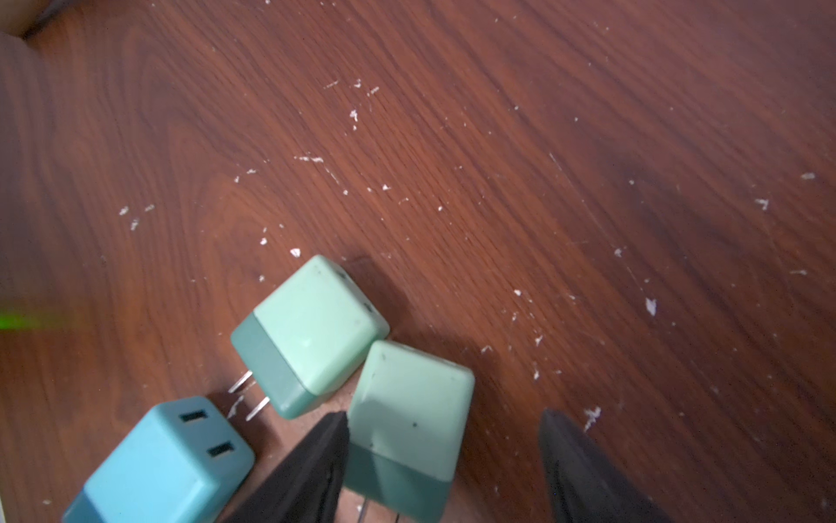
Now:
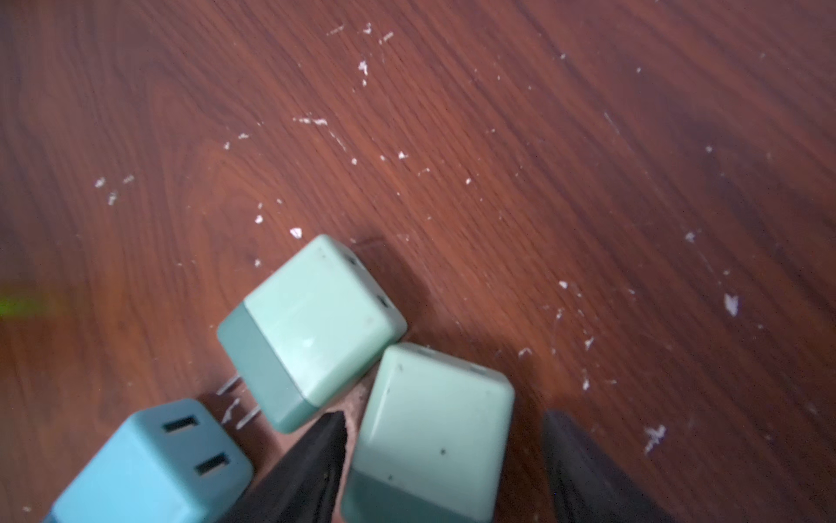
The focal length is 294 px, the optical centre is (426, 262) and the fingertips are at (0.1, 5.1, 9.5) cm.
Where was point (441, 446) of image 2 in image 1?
[413, 420]
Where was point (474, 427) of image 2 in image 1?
[440, 405]
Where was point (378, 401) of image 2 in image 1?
[364, 384]
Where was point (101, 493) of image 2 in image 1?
[125, 475]
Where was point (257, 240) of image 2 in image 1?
[261, 259]
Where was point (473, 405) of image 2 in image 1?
[440, 388]
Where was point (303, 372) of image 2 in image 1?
[303, 367]
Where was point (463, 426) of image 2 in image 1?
[431, 405]
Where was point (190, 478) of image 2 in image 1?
[205, 459]
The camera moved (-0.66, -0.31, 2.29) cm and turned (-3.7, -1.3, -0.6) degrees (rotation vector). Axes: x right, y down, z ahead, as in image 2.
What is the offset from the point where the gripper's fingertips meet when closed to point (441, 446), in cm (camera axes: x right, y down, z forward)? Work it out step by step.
Same point in image 1: (413, 420)
Lens distortion: small
With the camera's turn undone = (413, 420) rotated by (3.7, 1.3, 0.6) degrees = (418, 396)
Disparity in y = 396 − 446 = -50 px
Pixels from centre = 396 − 262 = 134 px
Depth = (focal length × move down − pixels from centre × move ahead) ÷ disparity = (294 × (-0.31) − 134 × 2.29) ÷ (-50) = (-91.14 − 306.86) ÷ (-50) = -398 ÷ (-50) = 8.0 cm
Right of the camera ≈ 0.4 cm
Down from the camera ≈ 4.6 cm
From the fingertips = (right, down, depth) − fingertips = (0.4, 4.6, 8.0) − (0.1, 5.1, 9.5) = (0.3, -0.5, -1.5) cm
Between the fingers? maybe
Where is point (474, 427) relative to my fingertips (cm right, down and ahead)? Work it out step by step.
Same point in image 1: (440, 405)
Lens distortion: small
With the camera's turn undone = (440, 405) rotated by (3.7, 1.3, 0.6) degrees = (445, 383)
Disparity in y = 383 − 427 = -44 px
Pixels from centre = 383 − 262 = 121 px
Depth = (focal length × move down − pixels from centre × move ahead) ÷ disparity = (294 × (-0.31) − 121 × 2.29) ÷ (-44) = (-91.14 − 277.09) ÷ (-44) = -368.23 ÷ (-44) = 8.4 cm
Right of the camera ≈ 1.4 cm
Down from the camera ≈ 4.4 cm
From the fingertips = (right, down, depth) − fingertips = (1.4, 4.4, 8.4) − (0.1, 5.1, 9.5) = (1.3, -0.7, -1.1) cm
Between the fingers? maybe
